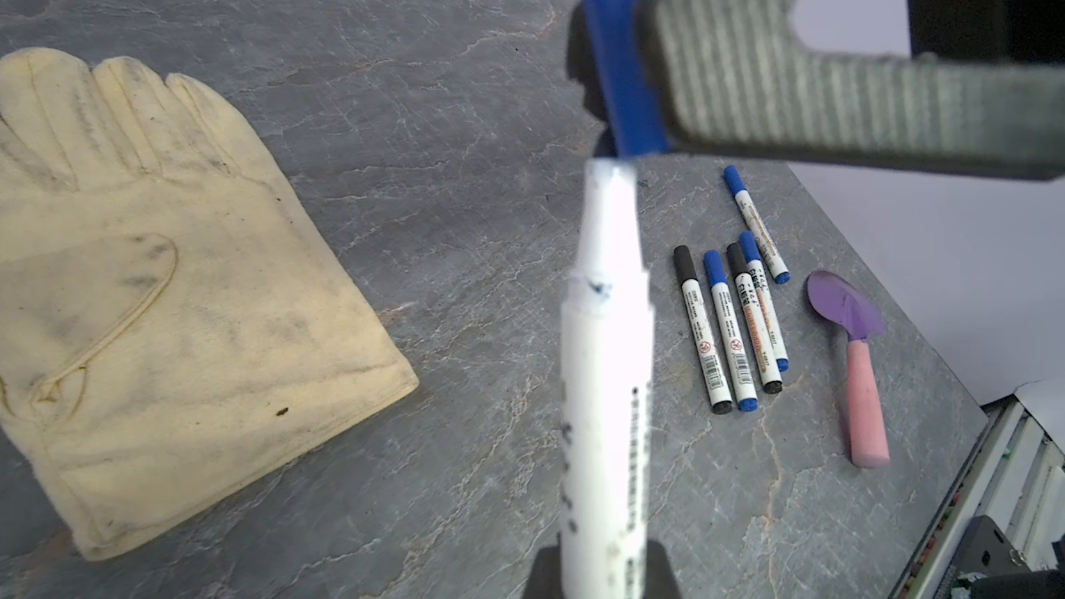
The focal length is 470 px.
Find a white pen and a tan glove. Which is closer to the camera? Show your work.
White pen: pixel (606, 307), depth ≈ 5.8 cm
Tan glove: pixel (179, 342), depth ≈ 21.5 cm
Comparison: 5.8 < 21.5
Answer: white pen
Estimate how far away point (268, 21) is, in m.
0.34
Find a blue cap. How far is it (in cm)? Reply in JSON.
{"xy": [713, 260], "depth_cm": 40.9}
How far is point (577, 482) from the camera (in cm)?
6.3
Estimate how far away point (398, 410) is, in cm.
24.5
